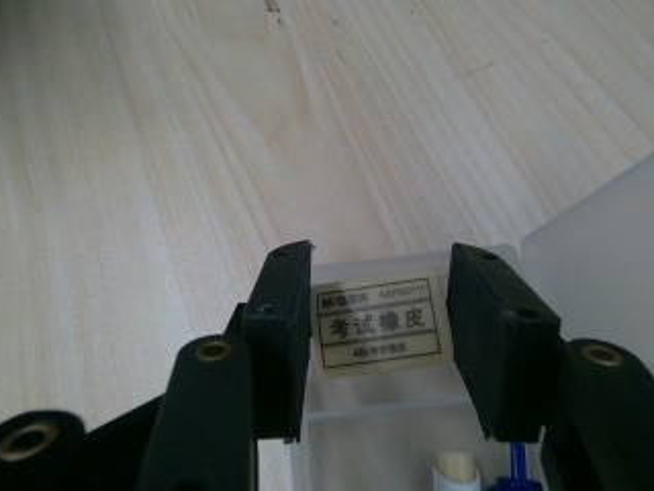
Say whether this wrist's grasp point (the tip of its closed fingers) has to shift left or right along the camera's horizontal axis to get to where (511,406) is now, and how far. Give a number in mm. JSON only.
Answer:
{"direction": "right", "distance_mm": 17}

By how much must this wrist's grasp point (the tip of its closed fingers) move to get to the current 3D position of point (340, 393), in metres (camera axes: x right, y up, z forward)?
(-0.007, -0.040, 0.028)

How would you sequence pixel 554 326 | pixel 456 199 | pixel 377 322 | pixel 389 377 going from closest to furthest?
pixel 554 326 < pixel 377 322 < pixel 389 377 < pixel 456 199

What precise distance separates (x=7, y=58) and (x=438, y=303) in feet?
0.741

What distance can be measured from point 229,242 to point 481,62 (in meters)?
0.128

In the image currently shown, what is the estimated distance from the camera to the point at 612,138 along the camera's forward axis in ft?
0.548

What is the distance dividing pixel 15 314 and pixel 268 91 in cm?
12.7

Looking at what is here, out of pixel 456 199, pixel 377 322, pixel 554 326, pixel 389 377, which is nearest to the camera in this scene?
pixel 554 326

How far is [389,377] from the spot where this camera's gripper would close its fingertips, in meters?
0.046

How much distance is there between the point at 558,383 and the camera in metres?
0.064

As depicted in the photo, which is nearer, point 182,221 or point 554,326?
point 554,326

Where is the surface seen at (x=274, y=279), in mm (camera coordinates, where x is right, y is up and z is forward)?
(-9, -6, 81)

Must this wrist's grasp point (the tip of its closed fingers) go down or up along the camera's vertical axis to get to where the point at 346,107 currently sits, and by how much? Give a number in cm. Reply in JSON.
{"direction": "up", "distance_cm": 6.3}

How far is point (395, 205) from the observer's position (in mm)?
163

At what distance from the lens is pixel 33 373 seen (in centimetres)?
14.9

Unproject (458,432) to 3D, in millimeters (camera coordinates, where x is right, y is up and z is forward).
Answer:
(40, -57, 133)

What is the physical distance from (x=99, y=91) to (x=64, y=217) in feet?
0.200

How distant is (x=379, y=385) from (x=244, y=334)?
82 mm

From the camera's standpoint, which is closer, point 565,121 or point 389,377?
point 389,377

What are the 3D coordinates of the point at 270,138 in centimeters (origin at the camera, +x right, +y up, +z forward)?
(-2.2, 4.3, 17.8)

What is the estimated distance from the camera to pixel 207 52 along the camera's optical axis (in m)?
0.198

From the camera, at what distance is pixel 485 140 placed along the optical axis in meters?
0.171

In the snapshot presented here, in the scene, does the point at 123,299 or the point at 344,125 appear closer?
the point at 123,299

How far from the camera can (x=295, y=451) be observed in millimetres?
135

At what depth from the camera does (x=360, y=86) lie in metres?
0.185

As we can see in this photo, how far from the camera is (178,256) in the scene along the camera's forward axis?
0.161 meters

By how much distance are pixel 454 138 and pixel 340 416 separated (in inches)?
4.36
